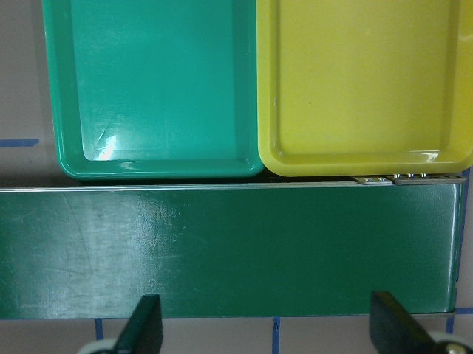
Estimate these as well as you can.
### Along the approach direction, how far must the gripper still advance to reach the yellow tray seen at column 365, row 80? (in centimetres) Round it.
27 centimetres

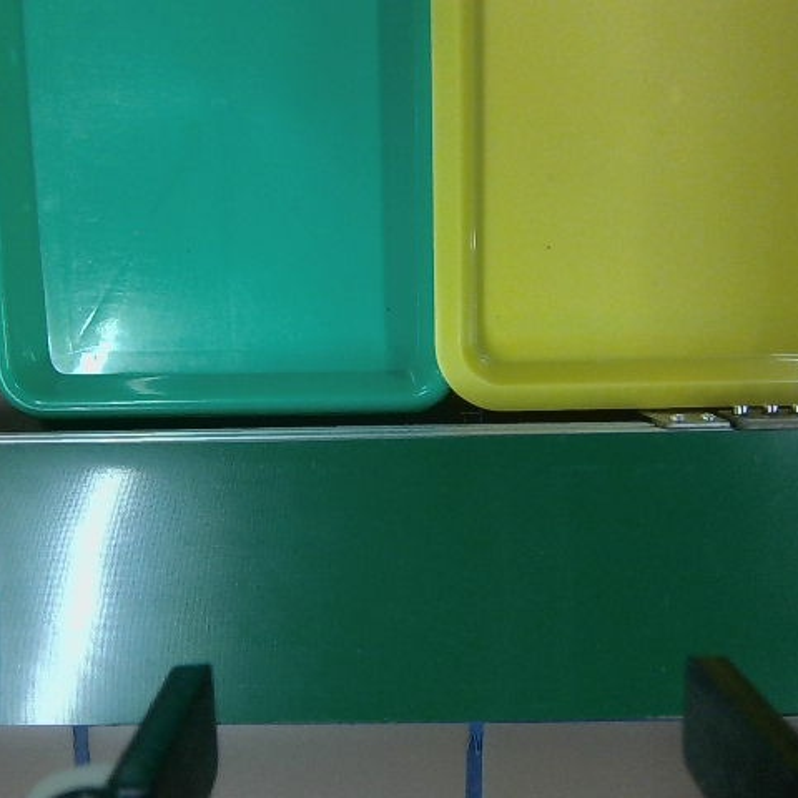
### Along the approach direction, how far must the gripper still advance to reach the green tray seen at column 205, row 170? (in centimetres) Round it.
28 centimetres

